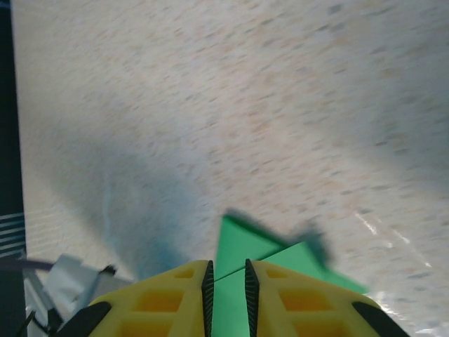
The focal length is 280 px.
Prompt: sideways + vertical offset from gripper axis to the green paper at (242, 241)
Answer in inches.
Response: 0.4 right and 1.8 down

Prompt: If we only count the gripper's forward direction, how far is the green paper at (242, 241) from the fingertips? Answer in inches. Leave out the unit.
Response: 2.7

